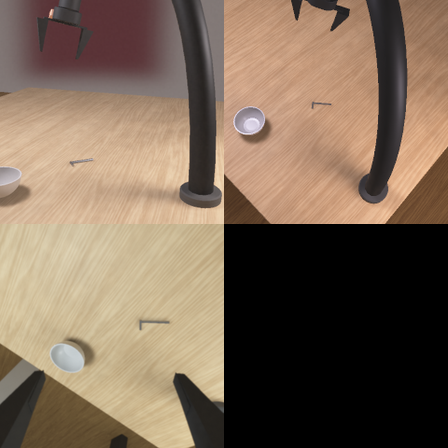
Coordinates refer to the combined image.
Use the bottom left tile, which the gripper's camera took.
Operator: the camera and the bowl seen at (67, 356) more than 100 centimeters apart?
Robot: No.
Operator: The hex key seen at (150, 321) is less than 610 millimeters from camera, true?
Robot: Yes.
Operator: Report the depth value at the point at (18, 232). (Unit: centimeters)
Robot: Its depth is about 37 centimeters.
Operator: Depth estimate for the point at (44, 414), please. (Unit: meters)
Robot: Estimated at 2.49 meters.
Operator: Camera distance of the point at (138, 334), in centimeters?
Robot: It's about 44 centimeters away.
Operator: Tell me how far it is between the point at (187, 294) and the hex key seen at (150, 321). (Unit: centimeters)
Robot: Just about 9 centimeters.
